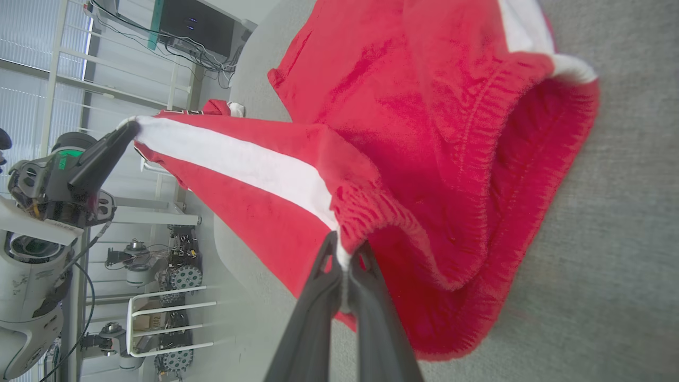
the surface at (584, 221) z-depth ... 99 mm
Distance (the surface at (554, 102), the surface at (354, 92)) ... 131 mm
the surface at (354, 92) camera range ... 201 mm
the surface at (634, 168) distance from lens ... 89 mm
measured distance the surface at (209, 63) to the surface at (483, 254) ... 2258 mm
